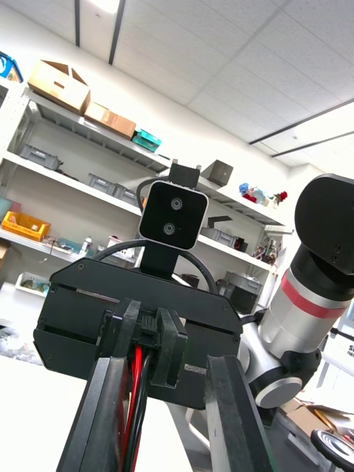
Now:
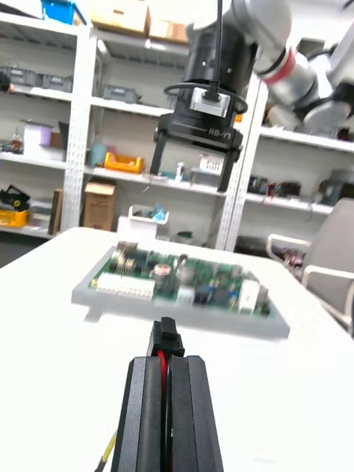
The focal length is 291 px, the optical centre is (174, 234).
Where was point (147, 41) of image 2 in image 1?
[81, 118]
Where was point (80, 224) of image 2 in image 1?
out of view
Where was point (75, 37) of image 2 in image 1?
[6, 89]
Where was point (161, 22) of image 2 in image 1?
[98, 106]
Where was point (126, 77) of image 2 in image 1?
[52, 140]
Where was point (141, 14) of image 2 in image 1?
[82, 94]
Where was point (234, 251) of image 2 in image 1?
hidden
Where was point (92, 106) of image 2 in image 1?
[5, 160]
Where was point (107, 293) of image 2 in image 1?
out of view
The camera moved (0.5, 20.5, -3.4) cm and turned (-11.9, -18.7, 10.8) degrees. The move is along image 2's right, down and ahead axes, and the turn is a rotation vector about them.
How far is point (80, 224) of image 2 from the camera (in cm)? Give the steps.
In image 1: out of view, so can't triangulate
Depth ≈ 266.9 cm
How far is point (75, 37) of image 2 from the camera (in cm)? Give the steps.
In image 1: (6, 89)
Lens distortion: too large to triangulate
Depth ≈ 228.5 cm
